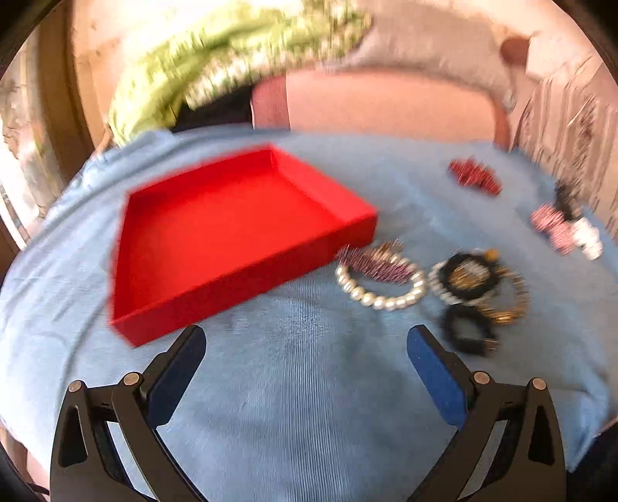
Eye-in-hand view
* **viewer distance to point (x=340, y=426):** 105 mm.
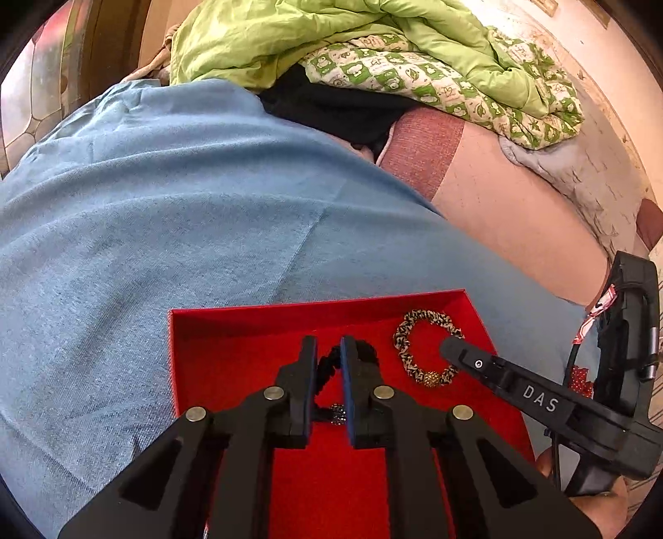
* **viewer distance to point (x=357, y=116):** 385 mm.
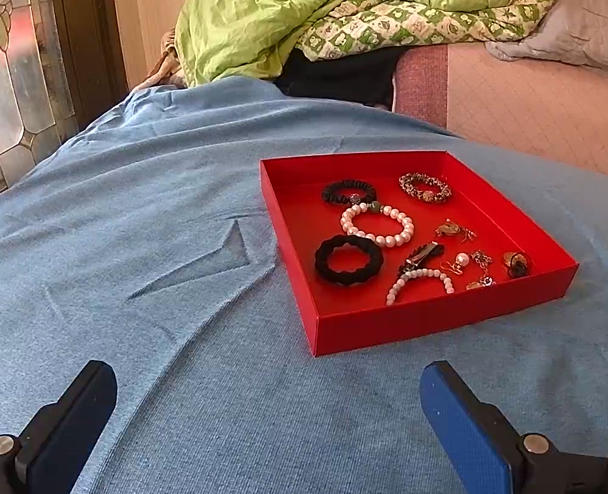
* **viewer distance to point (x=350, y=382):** 212 mm.
